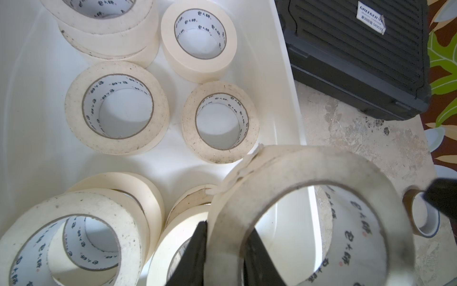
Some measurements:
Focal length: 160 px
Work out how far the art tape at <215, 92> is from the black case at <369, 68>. approx 271 millimeters
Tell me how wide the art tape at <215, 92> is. Around 113 millimeters, I'd say.
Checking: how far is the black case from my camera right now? I'd estimate 276 millimeters.
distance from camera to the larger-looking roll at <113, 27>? About 178 millimeters.
